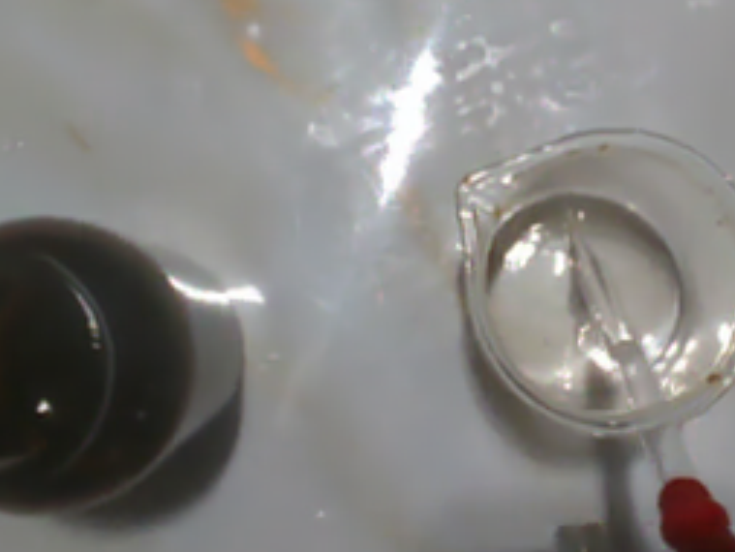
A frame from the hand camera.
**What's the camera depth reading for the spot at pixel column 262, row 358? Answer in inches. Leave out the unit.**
12.6

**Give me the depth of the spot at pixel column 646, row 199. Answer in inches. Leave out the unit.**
12.5

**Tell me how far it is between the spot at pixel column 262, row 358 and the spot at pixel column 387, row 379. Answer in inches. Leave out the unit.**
1.2

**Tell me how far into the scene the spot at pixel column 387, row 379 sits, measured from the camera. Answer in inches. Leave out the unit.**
12.6

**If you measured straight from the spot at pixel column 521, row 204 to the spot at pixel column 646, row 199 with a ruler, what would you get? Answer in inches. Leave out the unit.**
1.2

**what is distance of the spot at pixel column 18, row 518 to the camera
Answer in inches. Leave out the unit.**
12.6

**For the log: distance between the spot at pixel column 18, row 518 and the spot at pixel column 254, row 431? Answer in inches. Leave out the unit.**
2.3

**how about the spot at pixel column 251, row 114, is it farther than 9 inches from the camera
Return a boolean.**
True

